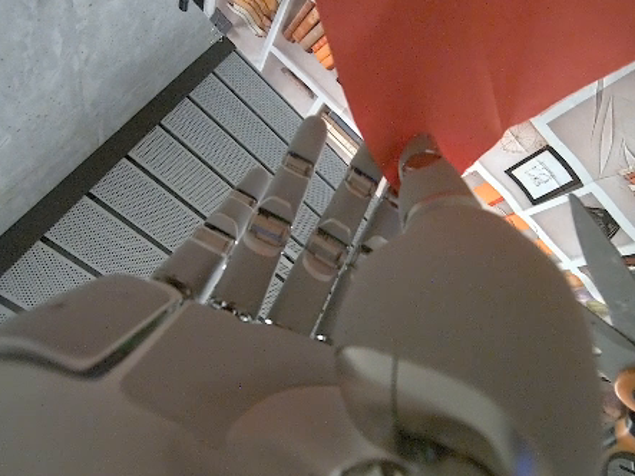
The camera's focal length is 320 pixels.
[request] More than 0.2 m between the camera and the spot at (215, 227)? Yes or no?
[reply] no
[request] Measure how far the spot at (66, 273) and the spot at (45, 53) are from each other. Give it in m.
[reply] 0.681 m
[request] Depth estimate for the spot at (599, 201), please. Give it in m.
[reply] 0.661 m
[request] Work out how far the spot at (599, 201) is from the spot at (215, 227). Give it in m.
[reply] 0.824 m
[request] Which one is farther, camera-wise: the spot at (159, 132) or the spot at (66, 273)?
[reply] the spot at (159, 132)
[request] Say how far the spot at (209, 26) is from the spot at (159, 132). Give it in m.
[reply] 0.493 m
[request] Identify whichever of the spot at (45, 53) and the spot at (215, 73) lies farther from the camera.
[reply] the spot at (215, 73)
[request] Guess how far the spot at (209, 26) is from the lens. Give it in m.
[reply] 1.438 m
